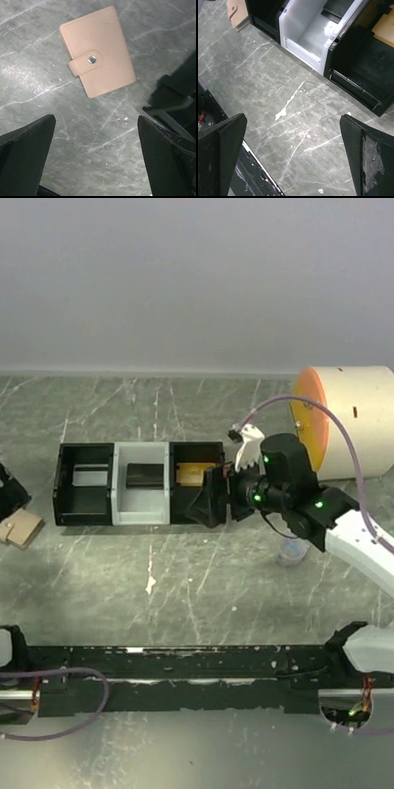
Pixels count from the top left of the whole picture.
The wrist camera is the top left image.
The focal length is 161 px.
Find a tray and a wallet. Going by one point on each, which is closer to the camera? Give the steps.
Tray: pixel (192, 98), depth: about 18.2 cm
Wallet: pixel (98, 51), depth: about 21.1 cm
Compare the depths: 18.2 < 21.1
Answer: tray
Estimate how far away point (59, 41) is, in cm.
21.9
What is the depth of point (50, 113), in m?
0.256
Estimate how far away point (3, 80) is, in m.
0.230
